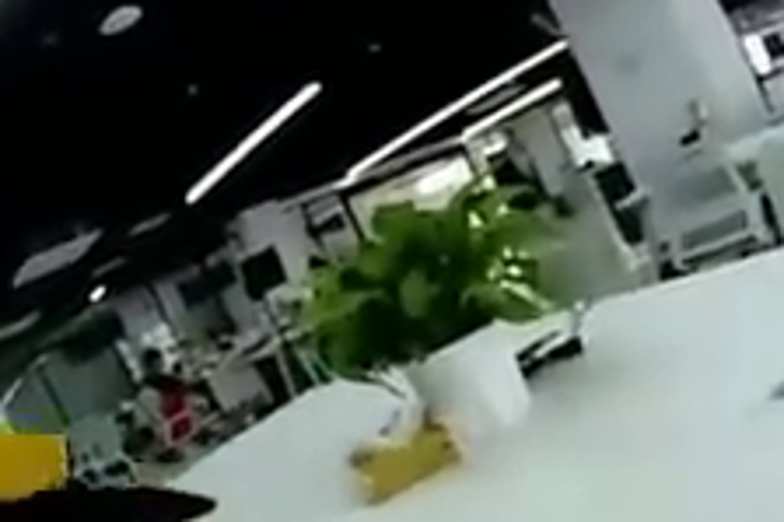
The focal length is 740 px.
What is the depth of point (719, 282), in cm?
117.4
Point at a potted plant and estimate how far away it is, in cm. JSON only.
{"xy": [418, 299], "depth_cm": 87.6}
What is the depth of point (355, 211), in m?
5.709
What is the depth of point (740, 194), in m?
3.198
